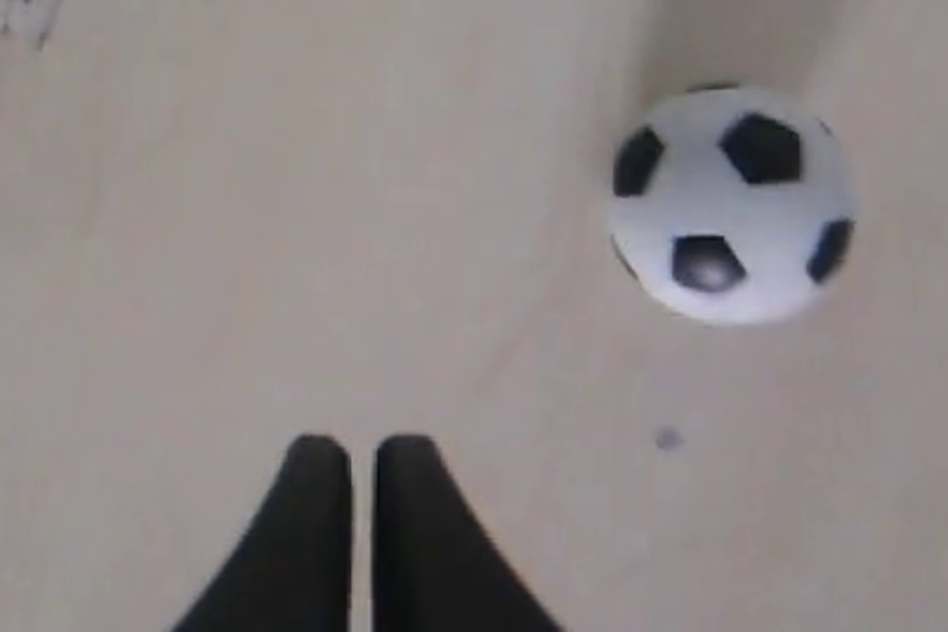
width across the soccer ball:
3.3 centimetres.
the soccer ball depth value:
15.9 centimetres.
